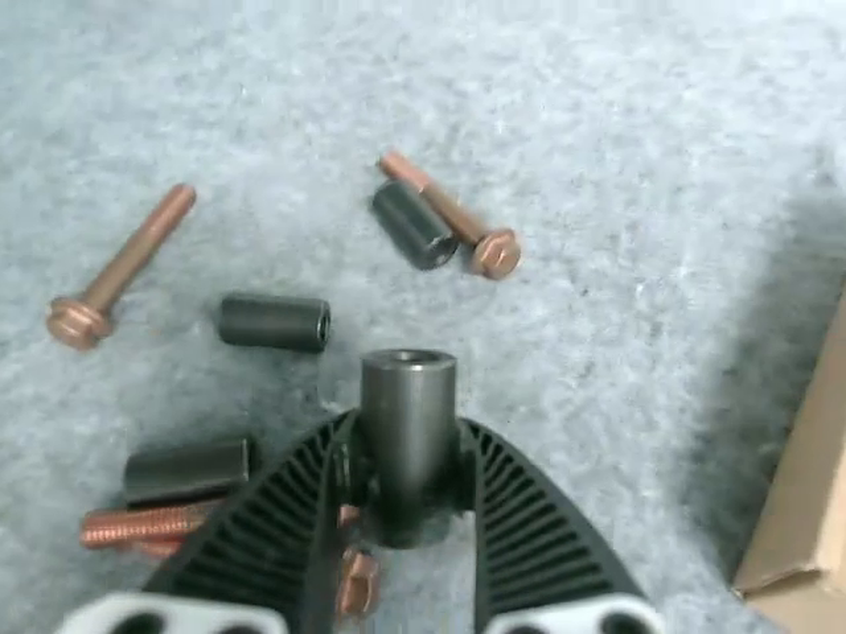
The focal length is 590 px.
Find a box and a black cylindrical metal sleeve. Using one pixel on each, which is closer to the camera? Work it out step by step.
Box: at (791, 575), depth ≈ 14.3 cm
Black cylindrical metal sleeve: at (415, 227), depth ≈ 21.3 cm
Depths: 14.3 < 21.3
Closer to the camera: box
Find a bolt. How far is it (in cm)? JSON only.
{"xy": [77, 322], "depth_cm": 18.8}
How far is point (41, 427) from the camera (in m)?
0.182
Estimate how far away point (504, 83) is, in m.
0.278
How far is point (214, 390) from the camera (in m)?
0.191
